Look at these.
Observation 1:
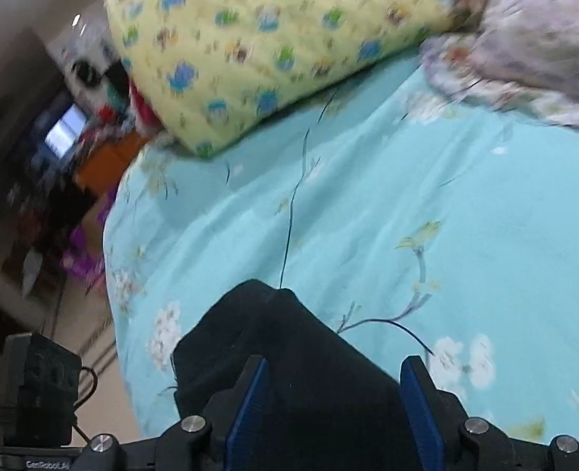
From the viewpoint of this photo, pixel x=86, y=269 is 81.3 inches away.
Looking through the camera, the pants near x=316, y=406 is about 6.2 inches away.
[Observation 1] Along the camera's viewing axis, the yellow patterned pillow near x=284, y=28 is 12.2 inches out.
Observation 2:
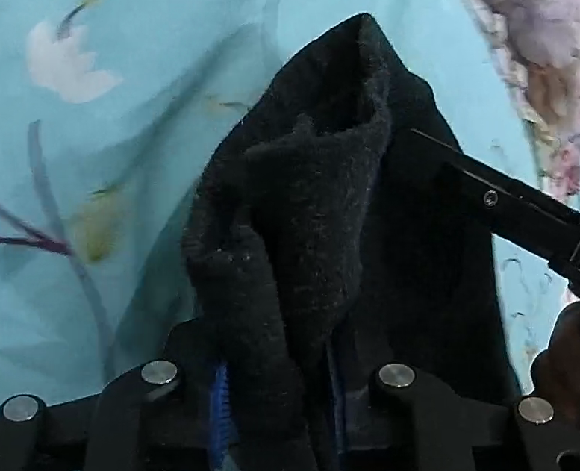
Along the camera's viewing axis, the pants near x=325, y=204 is 3.6 inches out.
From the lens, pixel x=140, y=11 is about 4.4 inches away.
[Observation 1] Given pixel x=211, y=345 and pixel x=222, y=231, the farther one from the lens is pixel x=222, y=231.
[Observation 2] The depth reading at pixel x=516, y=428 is 2.7 inches.
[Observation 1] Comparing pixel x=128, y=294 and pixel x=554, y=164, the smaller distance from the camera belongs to pixel x=554, y=164.
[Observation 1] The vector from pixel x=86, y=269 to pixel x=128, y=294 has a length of 85.5 inches.
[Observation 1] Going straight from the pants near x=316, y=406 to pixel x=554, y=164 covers 9.6 inches.
